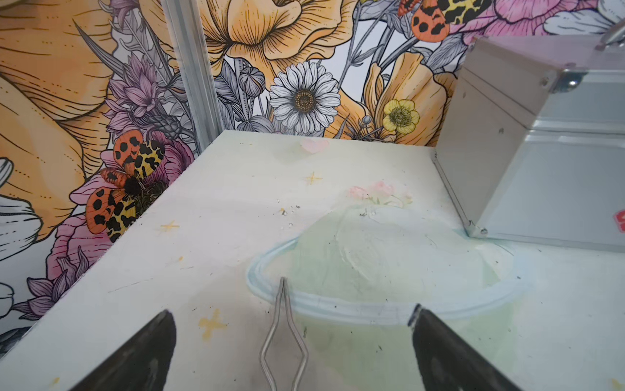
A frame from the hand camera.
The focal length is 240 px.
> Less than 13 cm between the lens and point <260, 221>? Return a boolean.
False
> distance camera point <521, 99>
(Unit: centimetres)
21.7 cm.
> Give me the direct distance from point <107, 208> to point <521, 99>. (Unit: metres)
0.457 m.
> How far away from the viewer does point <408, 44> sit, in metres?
0.364 m.
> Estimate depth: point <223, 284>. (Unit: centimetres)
23.2 cm.
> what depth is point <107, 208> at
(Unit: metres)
0.298 m.
